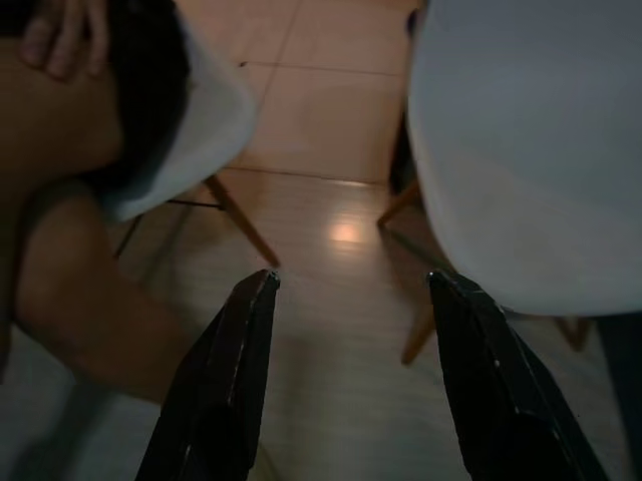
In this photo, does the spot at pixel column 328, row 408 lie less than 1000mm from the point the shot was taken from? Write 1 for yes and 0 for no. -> 1
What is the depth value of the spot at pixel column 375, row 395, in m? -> 0.819m
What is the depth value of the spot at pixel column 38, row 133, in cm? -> 32.8cm
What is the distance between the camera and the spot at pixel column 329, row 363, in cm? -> 84.5cm
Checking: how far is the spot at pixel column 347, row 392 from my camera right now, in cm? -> 82.1cm
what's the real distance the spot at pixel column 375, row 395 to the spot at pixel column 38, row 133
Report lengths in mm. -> 711mm
